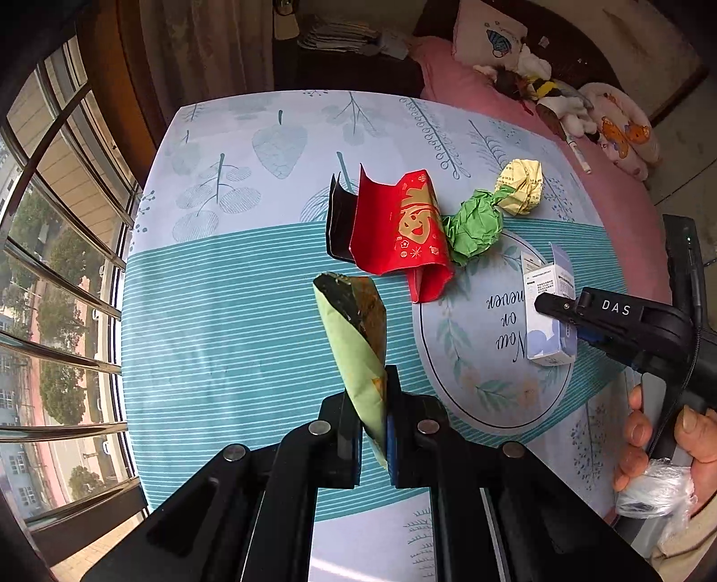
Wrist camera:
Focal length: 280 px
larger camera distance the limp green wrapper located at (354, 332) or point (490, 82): Point (490, 82).
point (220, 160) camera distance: 235 mm.
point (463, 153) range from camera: 299 mm.
